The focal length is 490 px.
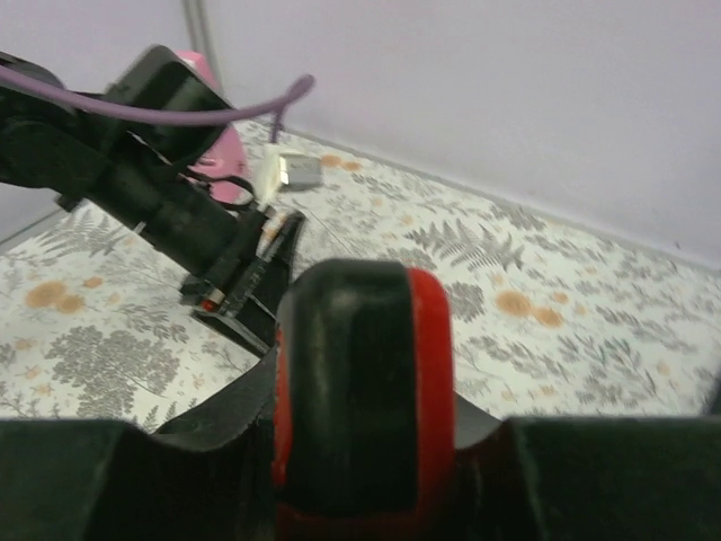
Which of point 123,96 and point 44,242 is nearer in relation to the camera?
point 123,96

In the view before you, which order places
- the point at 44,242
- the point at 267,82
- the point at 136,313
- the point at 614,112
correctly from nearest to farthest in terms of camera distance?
the point at 136,313
the point at 614,112
the point at 44,242
the point at 267,82

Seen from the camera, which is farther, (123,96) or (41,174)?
(123,96)

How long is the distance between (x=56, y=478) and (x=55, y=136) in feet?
0.993

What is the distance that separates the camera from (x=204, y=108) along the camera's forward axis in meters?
0.323

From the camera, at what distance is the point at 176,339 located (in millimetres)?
528

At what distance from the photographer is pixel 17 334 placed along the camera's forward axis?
20.85 inches

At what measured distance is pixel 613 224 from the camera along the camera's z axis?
68.2 cm

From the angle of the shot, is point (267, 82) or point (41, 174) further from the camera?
point (267, 82)

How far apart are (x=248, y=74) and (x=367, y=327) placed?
3.045 feet

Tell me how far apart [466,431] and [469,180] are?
2.367 feet

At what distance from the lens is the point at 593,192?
672 mm

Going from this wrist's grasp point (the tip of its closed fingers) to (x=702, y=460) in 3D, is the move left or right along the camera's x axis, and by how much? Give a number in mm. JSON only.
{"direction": "right", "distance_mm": 30}

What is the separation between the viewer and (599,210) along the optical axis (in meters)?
0.681

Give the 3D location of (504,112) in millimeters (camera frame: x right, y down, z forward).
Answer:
(195, -216, 673)

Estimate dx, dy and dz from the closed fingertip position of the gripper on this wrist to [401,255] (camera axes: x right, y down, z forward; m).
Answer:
(0.059, -0.039, 0.485)

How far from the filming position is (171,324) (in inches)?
21.43

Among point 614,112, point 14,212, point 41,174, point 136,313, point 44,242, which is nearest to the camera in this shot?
point 41,174

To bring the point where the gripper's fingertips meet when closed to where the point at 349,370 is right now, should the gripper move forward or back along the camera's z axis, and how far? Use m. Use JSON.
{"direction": "back", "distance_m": 0.088}

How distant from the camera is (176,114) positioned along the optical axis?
0.309 metres

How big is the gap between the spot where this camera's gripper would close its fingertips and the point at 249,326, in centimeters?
22.2

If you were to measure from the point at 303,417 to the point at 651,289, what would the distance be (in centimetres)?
64.4

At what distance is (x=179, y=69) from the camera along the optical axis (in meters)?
0.311

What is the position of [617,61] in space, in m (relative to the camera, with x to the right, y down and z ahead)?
(0.293, -0.238, 0.566)

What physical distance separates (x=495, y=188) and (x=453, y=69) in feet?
0.605

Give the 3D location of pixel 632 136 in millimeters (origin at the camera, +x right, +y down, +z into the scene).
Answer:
(331, -163, 605)

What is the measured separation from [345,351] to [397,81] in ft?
2.413
